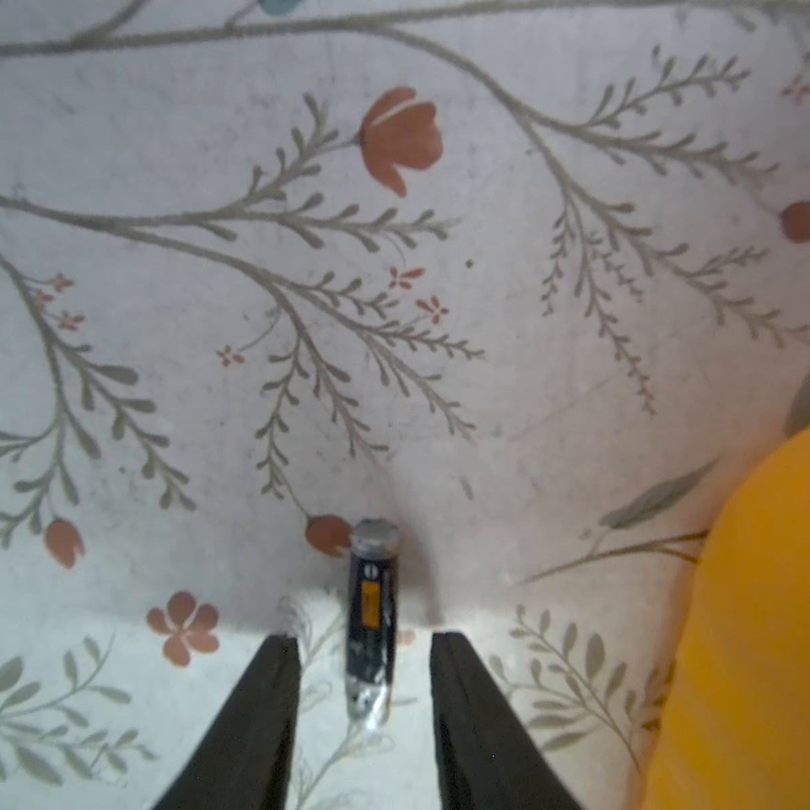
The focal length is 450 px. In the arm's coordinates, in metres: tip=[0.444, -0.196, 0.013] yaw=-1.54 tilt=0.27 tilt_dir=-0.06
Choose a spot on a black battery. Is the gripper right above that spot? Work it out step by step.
Black battery: at (372, 597)
Going straight down, the gripper lands at: (377, 652)
Error right in the picture ≈ -0.002 m
Error up in the picture ≈ 0.012 m
Picture right, in the arm's axes = (cos(yaw), sin(yaw)) = (cos(-1.54), sin(-1.54)) = (0.031, -1.000)
Picture up, in the arm's axes = (-sin(yaw), cos(yaw)) = (1.000, 0.031)
Move = error right × picture right + error up × picture up = -0.002 × (0.031, -1.000) + 0.012 × (1.000, 0.031) = (0.012, 0.002) m
Goal = tip + move = (0.444, -0.196) + (0.012, 0.002) = (0.456, -0.194) m
Distance to move = √(0.012² + 0.002²) = 0.012 m
Lined up (within 0.02 m)? 0.012 < 0.02, so yes
